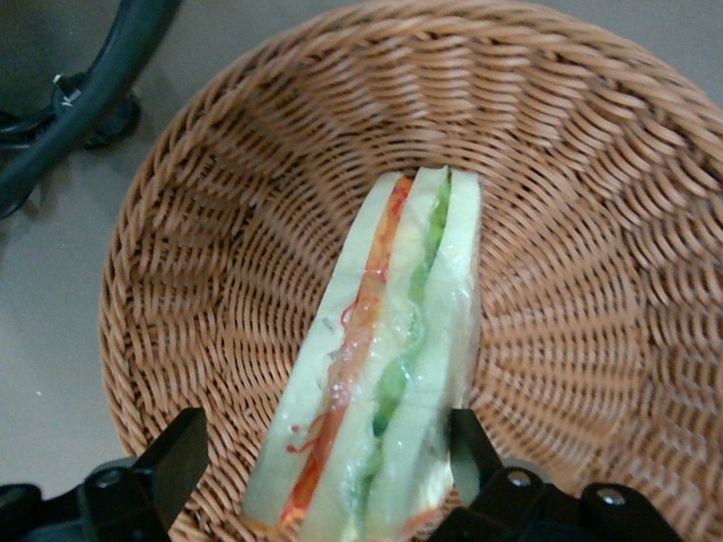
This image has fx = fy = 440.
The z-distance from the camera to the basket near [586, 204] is 7.9 inches.
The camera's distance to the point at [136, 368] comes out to 8.4 inches.
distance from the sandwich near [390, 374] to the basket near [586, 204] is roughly 5.1 inches
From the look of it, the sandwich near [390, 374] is 5.6 inches from the camera.
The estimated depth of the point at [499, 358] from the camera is 8.5 inches.
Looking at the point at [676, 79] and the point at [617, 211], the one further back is the point at [617, 211].
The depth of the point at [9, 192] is 10.0 inches.
